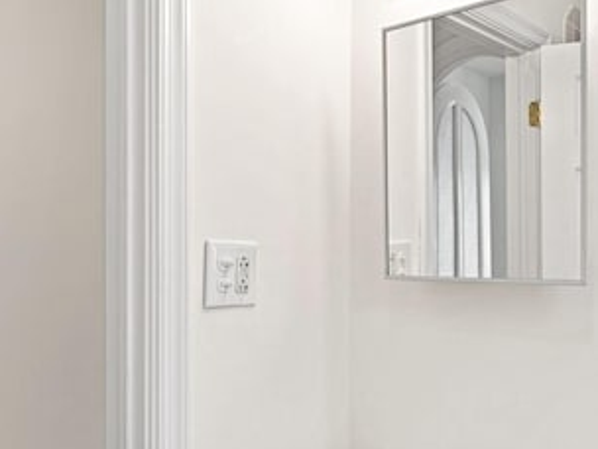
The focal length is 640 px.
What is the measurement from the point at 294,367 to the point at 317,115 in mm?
544

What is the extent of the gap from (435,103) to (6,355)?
6.25 feet

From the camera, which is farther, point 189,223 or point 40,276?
point 40,276

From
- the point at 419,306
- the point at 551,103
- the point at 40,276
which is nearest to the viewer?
the point at 551,103

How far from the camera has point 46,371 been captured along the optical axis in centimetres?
252

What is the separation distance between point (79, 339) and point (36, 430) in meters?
0.38

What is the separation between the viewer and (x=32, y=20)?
2.54 meters

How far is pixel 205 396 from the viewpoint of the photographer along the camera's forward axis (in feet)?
3.78

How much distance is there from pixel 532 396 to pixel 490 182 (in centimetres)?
41

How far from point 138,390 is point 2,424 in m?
1.59

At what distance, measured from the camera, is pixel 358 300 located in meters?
1.45

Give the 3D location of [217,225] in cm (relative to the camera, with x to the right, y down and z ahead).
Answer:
(-15, 0, 119)

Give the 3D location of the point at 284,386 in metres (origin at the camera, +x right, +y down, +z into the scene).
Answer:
(-0.03, 0.34, 1.30)

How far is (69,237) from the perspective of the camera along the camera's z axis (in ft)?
8.59

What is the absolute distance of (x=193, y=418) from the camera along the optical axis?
3.70 ft

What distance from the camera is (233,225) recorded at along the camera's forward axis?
1.22 m

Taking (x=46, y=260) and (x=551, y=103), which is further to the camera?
(x=46, y=260)

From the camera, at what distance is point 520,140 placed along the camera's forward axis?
1156 mm

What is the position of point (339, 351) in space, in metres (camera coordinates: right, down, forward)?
(0.09, 0.29, 1.44)

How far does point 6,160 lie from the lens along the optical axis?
8.02 feet

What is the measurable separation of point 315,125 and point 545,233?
0.54 metres

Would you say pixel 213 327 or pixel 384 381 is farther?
pixel 384 381

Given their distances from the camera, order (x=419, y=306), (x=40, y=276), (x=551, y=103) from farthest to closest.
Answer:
(x=40, y=276) > (x=419, y=306) > (x=551, y=103)
